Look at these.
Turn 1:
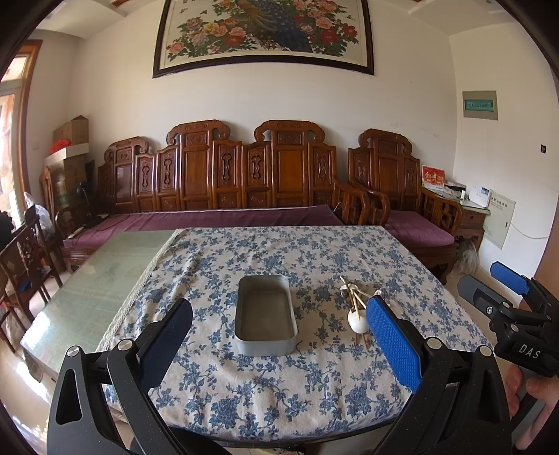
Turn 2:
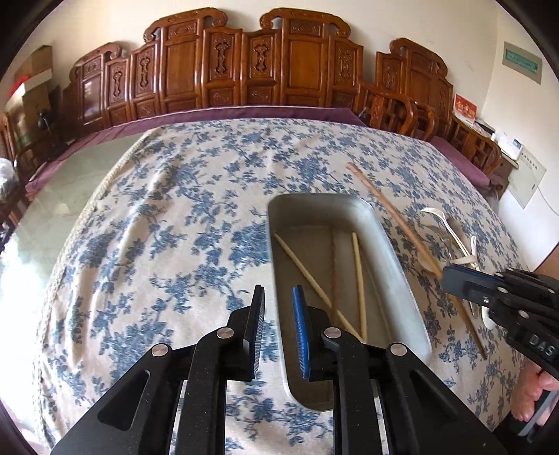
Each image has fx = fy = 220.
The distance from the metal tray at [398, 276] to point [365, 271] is 0.06 meters.
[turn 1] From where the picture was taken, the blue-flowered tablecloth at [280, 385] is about 0.33 meters away.
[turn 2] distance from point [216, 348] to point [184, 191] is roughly 0.30 meters
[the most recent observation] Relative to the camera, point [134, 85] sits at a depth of 0.84 meters.
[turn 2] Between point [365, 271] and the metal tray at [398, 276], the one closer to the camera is the metal tray at [398, 276].
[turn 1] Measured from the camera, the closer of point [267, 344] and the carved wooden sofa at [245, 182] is point [267, 344].
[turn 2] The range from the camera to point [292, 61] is 0.90 meters.
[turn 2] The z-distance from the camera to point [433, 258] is 0.26 meters.
